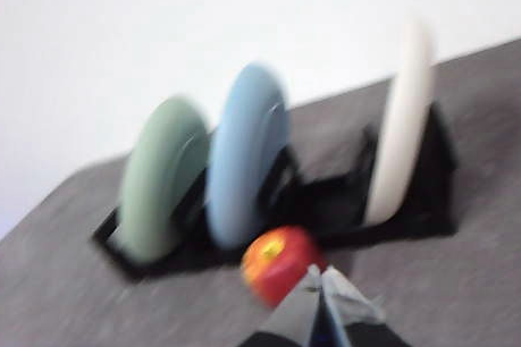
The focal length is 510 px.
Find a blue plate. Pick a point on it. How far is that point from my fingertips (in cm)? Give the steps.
Where the fingertips would meet: at (321, 284), depth ~ 13.4 cm
Blue plate: at (251, 135), depth ~ 45.2 cm
Forward = object depth - fingertip depth = 45.2 - 13.4 = 31.8 cm
Right of the fingertips ~ -6.3 cm
Down from the fingertips ~ -7.0 cm
Total distance = sqrt(forward**2 + right**2 + down**2) = sqrt(31.8**2 + (-6.3)**2 + (-7.0)**2) = 33.2 cm
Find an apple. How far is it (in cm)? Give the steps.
Pixel: (279, 257)
Edge pixels: (249, 285), (310, 237)
Span in pixels = sqrt((310 - 249)**2 + (285 - 237)**2) = 78 px
Real span ~ 6.6 cm
Distance from the camera = focal length * real span / span in pixels = 510 * 6.6 / 78 = 43.2 cm
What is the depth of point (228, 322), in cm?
48.7
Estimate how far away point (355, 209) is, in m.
0.496
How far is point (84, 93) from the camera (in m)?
0.954
